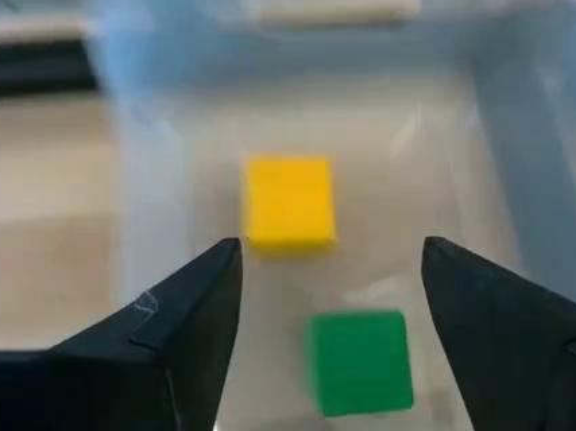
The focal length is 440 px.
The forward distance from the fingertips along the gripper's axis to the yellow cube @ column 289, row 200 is 5 cm.
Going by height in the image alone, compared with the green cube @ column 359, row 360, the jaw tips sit higher.
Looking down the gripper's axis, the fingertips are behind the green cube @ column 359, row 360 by 2 cm.
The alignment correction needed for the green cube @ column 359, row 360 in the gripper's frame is 1 cm right and 5 cm down.
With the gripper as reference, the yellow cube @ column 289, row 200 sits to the left.
